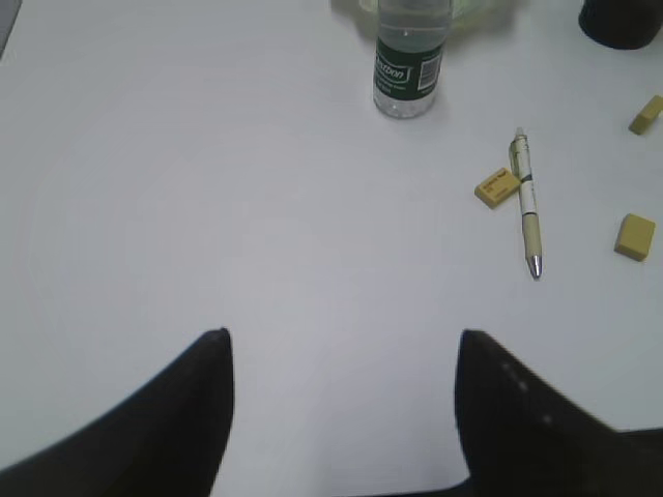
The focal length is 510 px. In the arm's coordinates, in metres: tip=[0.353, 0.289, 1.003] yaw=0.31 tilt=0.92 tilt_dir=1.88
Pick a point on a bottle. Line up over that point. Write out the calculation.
Bottle: at (415, 26)
Going straight down, the gripper lands at: (335, 480)
Offset right in the picture ≈ 0.060 m
Offset up in the picture ≈ 0.303 m
Picture right, in the arm's axes = (cos(yaw), sin(yaw)) = (cos(0.31), sin(0.31)) = (0.952, 0.305)
Picture up, in the arm's axes = (-sin(yaw), cos(yaw)) = (-0.305, 0.952)
Move = offset right × picture right + offset up × picture up = 0.060 × (0.952, 0.305) + 0.303 × (-0.305, 0.952) = (-0.035, 0.307) m
Target = tip + move = (0.353, 0.289) + (-0.035, 0.307) = (0.318, 0.596) m
Distance to move = √((-0.035)² + 0.307²) = 0.309 m
Lined up to begin with (within 0.02 m)? 0.309 ≥ 0.02, so no
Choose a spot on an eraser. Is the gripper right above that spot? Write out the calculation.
Eraser: at (502, 183)
Going straight down, the gripper lands at: (335, 480)
Offset right in the picture ≈ 0.137 m
Offset up in the picture ≈ 0.219 m
Picture right, in the arm's axes = (cos(yaw), sin(yaw)) = (cos(0.31), sin(0.31)) = (0.952, 0.305)
Picture up, in the arm's axes = (-sin(yaw), cos(yaw)) = (-0.305, 0.952)
Move = offset right × picture right + offset up × picture up = 0.137 × (0.952, 0.305) + 0.219 × (-0.305, 0.952) = (0.064, 0.250) m
Target = tip + move = (0.353, 0.289) + (0.064, 0.250) = (0.417, 0.539) m
Distance to move = √(0.064² + 0.250²) = 0.258 m
Lined up (within 0.02 m)? 0.258 ≥ 0.02, so no
